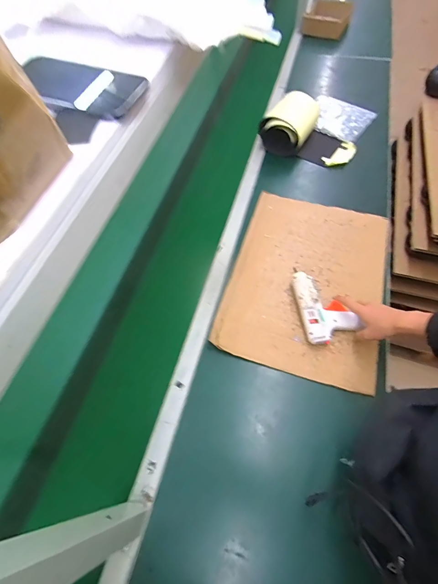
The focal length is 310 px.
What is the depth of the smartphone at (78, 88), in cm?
31.1
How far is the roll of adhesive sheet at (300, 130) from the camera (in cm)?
101.2
